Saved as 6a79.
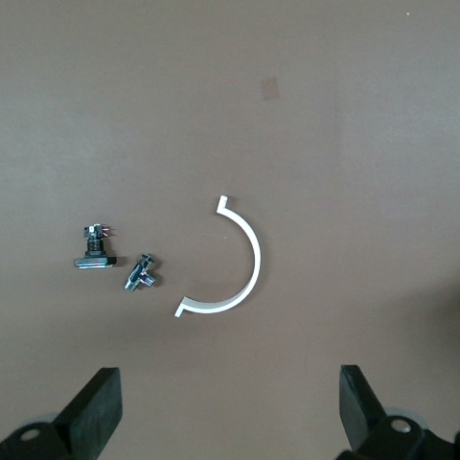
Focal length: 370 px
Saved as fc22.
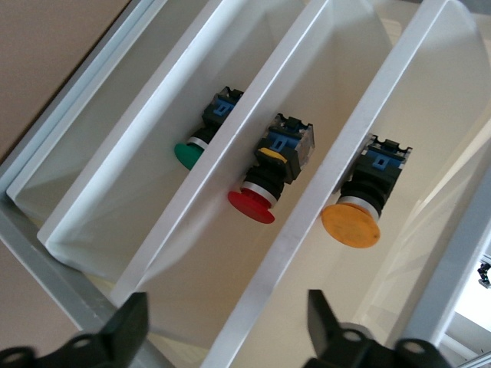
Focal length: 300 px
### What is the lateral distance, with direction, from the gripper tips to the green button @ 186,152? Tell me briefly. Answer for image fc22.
40 mm to the left, more or less.

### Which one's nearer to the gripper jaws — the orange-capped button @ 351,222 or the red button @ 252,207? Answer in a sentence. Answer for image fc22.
The red button sits closer.

